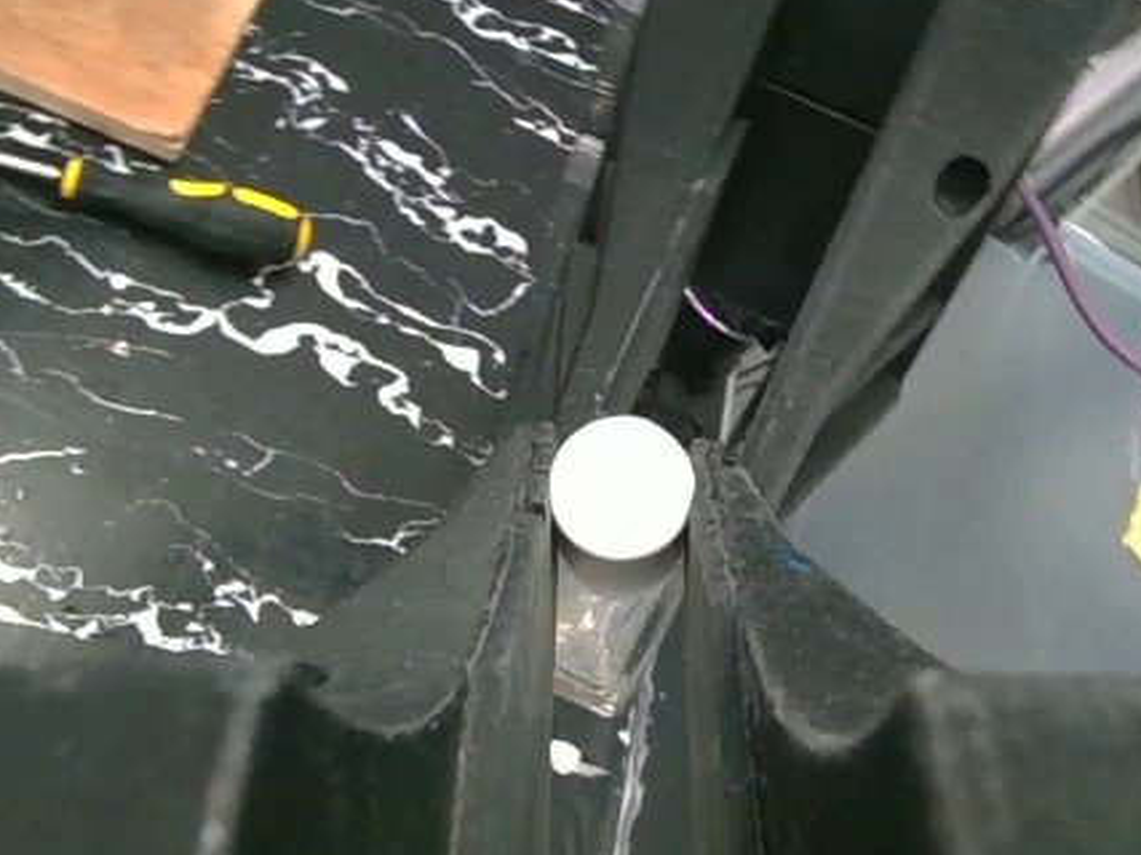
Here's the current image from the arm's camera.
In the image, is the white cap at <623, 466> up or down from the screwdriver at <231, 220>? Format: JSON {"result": "down"}
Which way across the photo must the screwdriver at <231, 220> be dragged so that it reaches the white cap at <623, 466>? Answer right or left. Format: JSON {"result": "right"}
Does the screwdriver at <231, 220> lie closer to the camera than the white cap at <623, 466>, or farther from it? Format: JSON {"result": "farther"}
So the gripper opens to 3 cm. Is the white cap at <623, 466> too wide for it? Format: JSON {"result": false}
